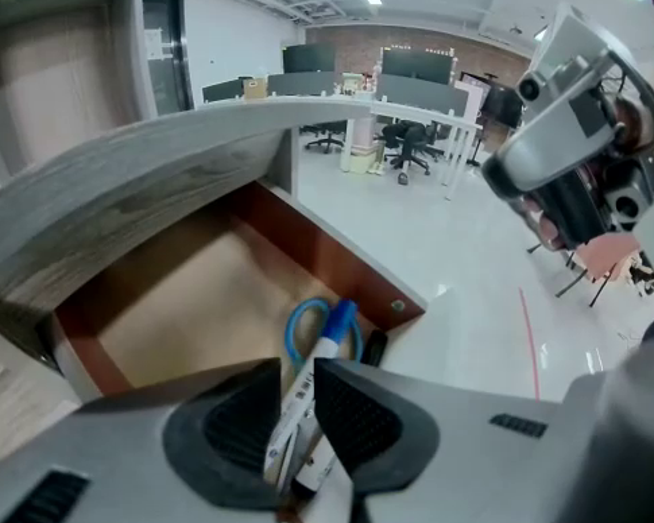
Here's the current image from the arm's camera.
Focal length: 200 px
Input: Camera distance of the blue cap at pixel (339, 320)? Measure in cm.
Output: 16.6 centimetres
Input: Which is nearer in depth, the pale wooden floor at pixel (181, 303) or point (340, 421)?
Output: Point (340, 421)
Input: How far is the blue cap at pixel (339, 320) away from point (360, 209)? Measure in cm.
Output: 154.2 centimetres
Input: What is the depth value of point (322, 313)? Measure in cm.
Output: 18.1 centimetres
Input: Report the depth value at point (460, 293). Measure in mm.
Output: 1087 millimetres
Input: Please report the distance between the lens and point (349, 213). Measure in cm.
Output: 155.9 centimetres
